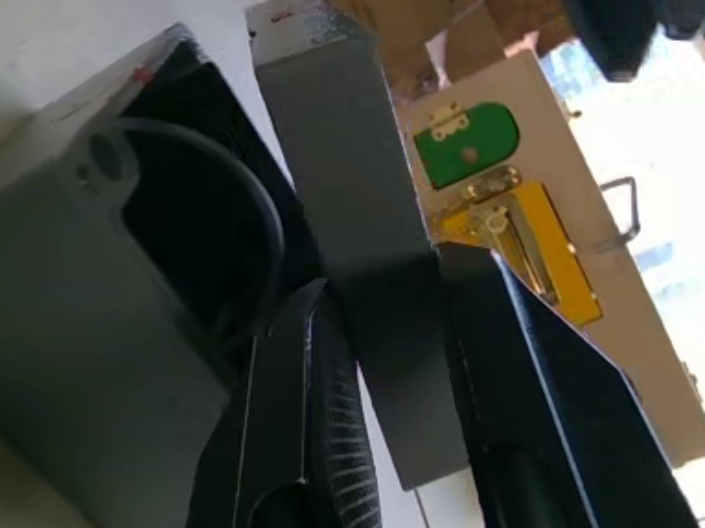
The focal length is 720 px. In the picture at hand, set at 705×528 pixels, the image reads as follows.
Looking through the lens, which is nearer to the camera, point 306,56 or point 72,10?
point 306,56

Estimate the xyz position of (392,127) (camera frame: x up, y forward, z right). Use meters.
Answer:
(0.017, 0.089, 0.005)

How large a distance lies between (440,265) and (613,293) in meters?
0.426

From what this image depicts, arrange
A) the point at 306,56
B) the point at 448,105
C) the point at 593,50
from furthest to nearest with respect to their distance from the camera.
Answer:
the point at 448,105
the point at 593,50
the point at 306,56

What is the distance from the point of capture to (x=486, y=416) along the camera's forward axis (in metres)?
0.065

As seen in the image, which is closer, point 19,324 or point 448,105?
point 19,324

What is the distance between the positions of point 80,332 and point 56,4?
0.108 meters

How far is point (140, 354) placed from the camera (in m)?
0.100

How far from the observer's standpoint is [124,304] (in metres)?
0.096

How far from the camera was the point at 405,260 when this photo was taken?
0.306 ft

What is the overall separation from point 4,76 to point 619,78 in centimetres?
11.7

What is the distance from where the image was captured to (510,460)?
0.062 meters

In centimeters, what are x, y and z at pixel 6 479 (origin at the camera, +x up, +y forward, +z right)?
(-3.2, 10.4, -5.2)

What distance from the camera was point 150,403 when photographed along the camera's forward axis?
0.104 metres

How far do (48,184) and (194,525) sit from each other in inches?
1.93

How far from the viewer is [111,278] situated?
0.310ft

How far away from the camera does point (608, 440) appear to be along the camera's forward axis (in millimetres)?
63

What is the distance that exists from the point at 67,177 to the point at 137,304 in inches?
0.76

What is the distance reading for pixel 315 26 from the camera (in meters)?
0.094

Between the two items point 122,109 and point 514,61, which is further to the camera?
point 514,61

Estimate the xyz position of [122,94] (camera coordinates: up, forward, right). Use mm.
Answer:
(27, 111, -36)

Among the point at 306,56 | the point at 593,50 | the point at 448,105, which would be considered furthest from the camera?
the point at 448,105

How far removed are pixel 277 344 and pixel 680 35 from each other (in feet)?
0.307
